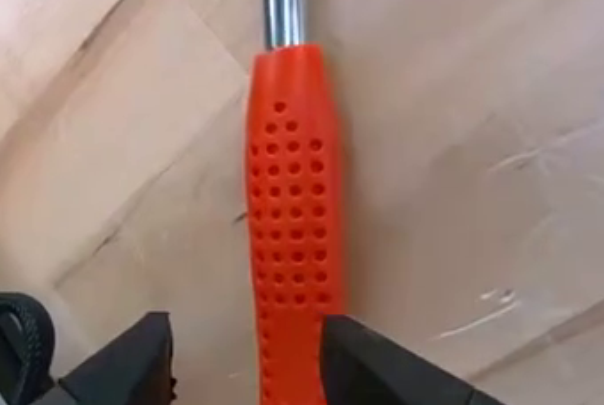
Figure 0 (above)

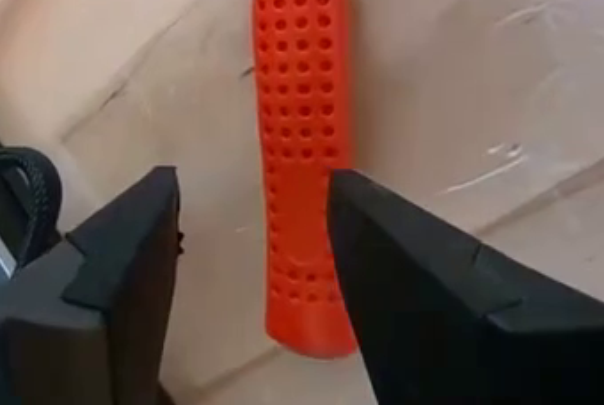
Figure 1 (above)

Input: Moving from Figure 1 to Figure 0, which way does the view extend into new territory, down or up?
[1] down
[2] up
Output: 2
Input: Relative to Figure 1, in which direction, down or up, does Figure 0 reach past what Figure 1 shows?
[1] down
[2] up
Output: 2
